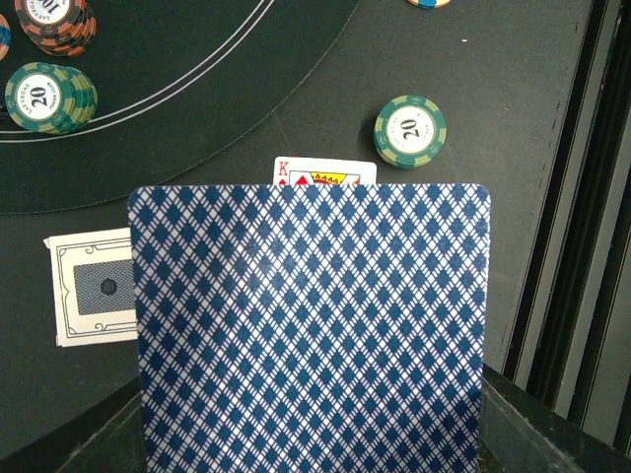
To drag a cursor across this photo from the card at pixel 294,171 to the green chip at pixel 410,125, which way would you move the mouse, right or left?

right

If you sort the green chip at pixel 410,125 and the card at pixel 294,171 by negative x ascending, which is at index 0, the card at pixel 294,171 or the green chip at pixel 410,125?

the green chip

